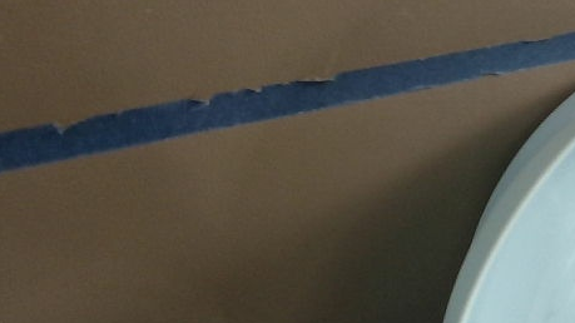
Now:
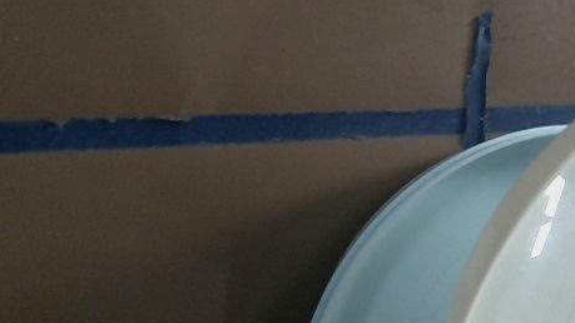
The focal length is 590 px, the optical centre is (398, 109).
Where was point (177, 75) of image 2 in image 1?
[316, 32]
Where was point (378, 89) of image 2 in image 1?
[516, 18]
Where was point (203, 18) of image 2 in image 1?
out of view
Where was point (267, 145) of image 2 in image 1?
[411, 94]
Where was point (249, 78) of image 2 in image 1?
[389, 24]
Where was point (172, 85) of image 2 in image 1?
[312, 44]
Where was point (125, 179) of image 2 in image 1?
[276, 149]
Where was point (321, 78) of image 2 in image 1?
[460, 14]
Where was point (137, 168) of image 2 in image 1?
[286, 136]
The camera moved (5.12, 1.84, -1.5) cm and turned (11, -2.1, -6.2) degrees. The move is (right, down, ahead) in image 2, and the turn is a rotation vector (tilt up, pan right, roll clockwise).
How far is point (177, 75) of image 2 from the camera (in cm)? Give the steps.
Match in image 1: (316, 32)
Lens distortion: small
Corrected for the turn = (316, 32) rotated by (-11, 2.1, 6.2) degrees = (341, 138)
Parallax in x = 341 − 177 = 164 px
Pixels from centre = 341 − 398 = -57 px
Depth = (focal length × move right − pixels from centre × move ahead) ÷ parallax = (590 × 5.12 − (-57) × (-1.5)) ÷ 164 = (3020.8 − 85.5) ÷ 164 = 2935.3 ÷ 164 = 17.9 cm
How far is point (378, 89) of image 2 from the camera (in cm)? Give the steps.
Match in image 1: (516, 18)
Lens distortion: small
Corrected for the turn = (516, 18) rotated by (-11, 2.1, 6.2) degrees = (541, 146)
Parallax in x = 541 − 378 = 163 px
Pixels from centre = 541 − 398 = 143 px
Depth = (focal length × move right − pixels from centre × move ahead) ÷ parallax = (590 × 5.12 − 143 × (-1.5)) ÷ 163 = (3020.8 − (-214.5)) ÷ 163 = 3235.3 ÷ 163 = 19.8 cm
